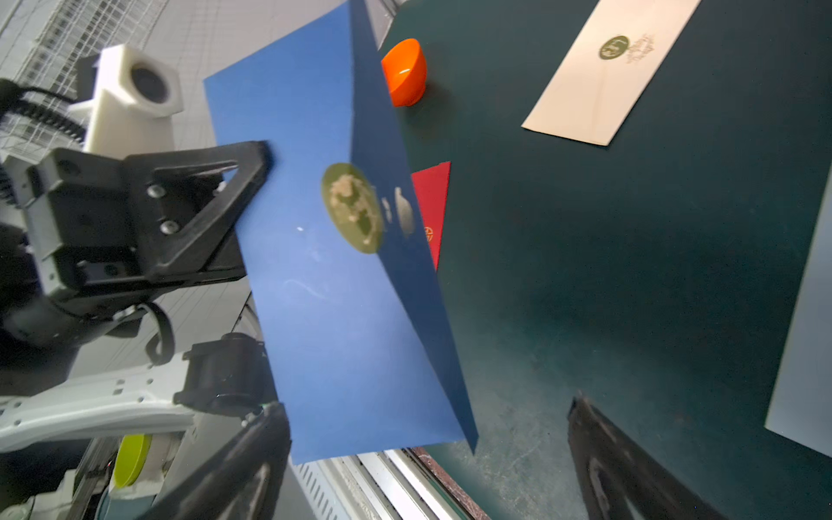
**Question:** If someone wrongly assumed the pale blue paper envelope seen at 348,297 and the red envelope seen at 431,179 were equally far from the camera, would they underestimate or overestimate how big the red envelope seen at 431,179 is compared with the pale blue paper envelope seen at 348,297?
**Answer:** underestimate

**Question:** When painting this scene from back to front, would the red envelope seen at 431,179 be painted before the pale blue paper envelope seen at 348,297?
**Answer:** yes

